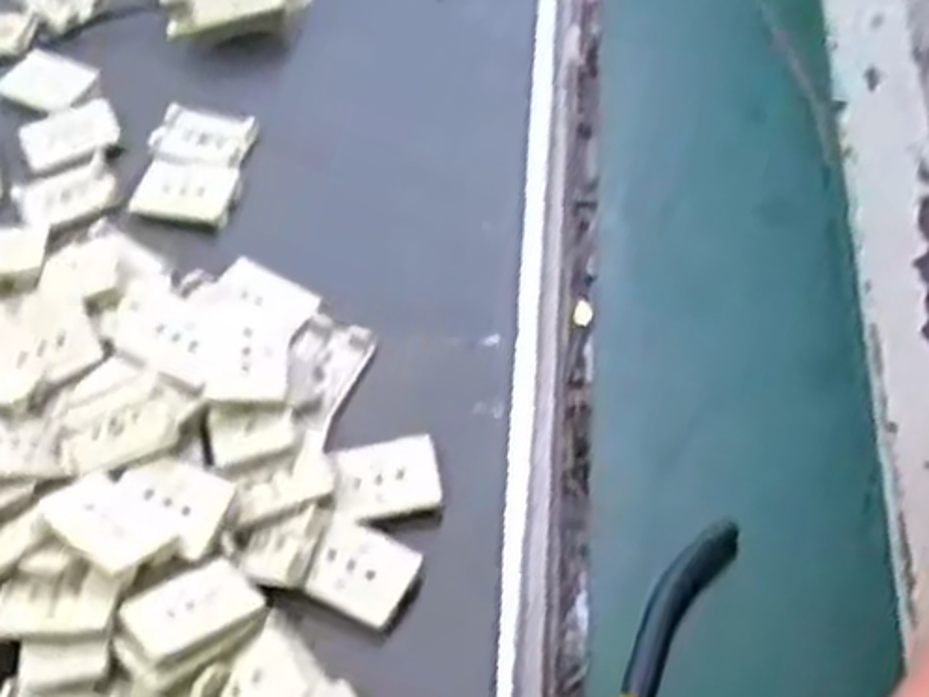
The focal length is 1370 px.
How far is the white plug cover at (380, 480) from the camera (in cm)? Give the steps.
Edge pixels: (334, 480), (442, 480)
Actual span ≈ 3.5 cm
Span in the image = 442 - 334 = 108 px
Depth = focal length * actual span / span in the image = 1370 * 3.5 / 108 = 44.4 cm
